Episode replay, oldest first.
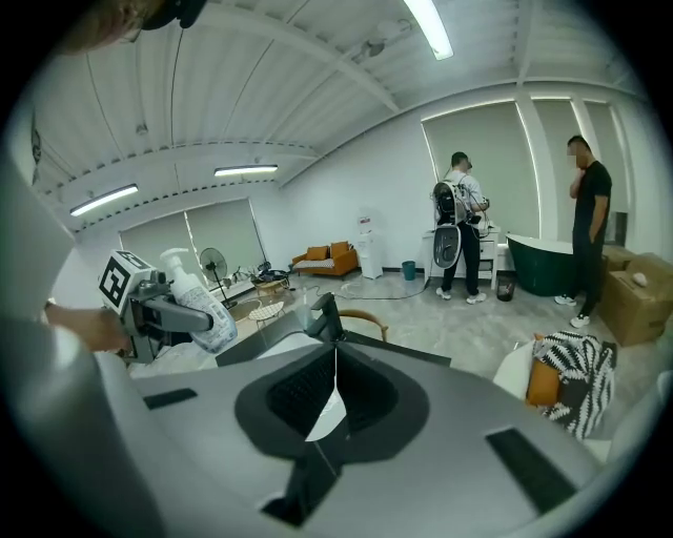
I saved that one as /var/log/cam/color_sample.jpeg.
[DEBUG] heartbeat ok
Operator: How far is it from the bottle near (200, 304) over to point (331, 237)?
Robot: Approximately 359 centimeters.
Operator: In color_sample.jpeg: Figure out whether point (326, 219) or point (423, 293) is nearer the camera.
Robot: Point (423, 293) is the nearer one.
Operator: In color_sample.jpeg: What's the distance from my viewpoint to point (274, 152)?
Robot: The depth is 227 centimeters.
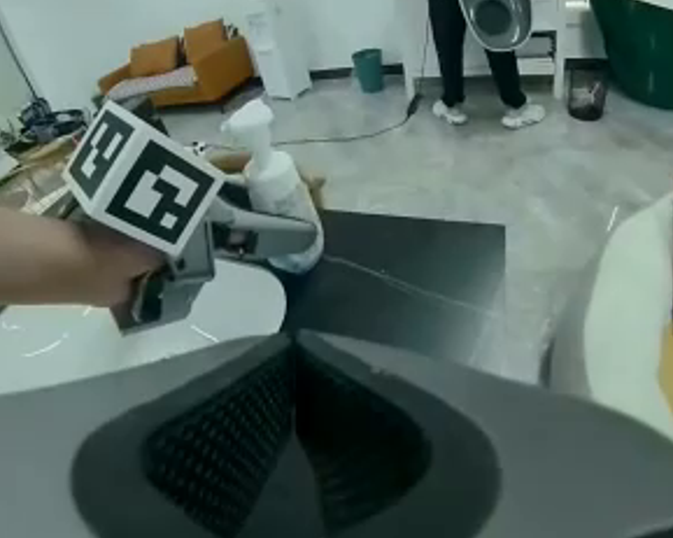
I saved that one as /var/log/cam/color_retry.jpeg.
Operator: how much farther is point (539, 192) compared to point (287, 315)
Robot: It's 101 centimeters deeper.
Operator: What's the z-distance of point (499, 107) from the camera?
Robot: Close to 181 centimeters.
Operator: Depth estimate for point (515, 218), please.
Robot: Around 131 centimeters.
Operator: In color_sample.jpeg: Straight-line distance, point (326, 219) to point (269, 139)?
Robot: Estimated: 200 centimeters.
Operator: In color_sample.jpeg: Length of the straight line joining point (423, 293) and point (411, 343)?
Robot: Just about 94 centimeters.
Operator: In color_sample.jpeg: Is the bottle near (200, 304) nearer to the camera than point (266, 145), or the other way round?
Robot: The bottle near (200, 304).
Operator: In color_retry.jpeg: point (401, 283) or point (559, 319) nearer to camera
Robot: Point (401, 283) is closer.
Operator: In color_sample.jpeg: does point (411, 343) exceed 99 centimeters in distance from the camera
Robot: Yes
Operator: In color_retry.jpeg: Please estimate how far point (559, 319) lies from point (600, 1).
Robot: Around 171 centimeters.
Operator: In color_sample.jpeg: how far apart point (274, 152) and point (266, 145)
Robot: ~17 centimeters
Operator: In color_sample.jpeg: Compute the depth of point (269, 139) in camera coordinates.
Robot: Close to 208 centimeters.
